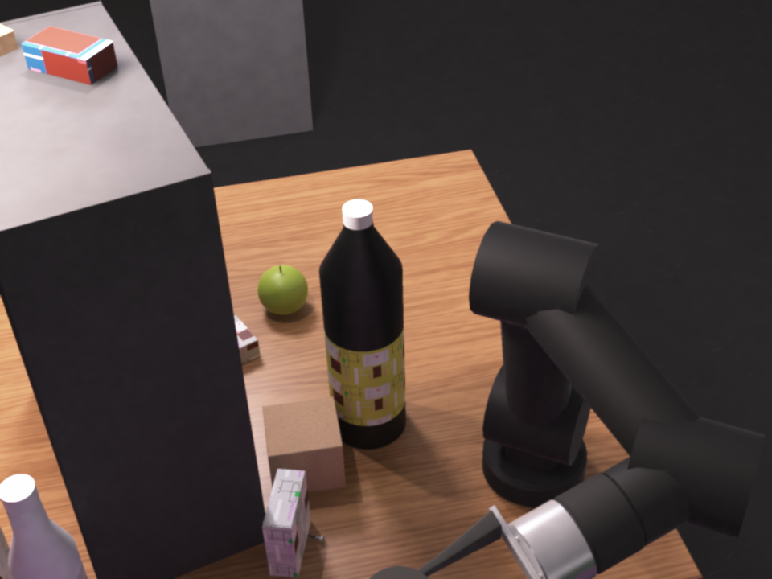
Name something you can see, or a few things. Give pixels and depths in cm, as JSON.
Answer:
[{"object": "box", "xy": [70, 55], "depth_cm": 94.3}]

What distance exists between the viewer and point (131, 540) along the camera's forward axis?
1046 mm

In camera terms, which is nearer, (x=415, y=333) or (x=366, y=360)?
(x=366, y=360)

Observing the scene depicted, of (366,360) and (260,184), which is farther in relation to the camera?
(260,184)

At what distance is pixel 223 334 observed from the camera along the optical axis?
3.095 feet

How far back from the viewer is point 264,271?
4.900ft

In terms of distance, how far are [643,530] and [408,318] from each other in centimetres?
60.7

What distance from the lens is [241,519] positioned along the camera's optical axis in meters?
1.101

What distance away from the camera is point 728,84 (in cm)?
330.0

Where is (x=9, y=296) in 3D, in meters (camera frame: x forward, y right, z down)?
(0.824, -0.291, 0.005)

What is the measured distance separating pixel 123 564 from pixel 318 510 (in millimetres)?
219

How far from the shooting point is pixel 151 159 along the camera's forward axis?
85.8cm

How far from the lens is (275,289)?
1.381 meters

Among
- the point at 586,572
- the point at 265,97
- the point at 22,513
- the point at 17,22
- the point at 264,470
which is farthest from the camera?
the point at 265,97

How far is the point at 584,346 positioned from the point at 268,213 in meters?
0.793

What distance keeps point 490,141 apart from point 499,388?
204.3cm

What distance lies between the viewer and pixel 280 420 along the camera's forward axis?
1.181 metres

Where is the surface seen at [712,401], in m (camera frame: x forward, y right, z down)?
(2.273, 0.696, 0.239)
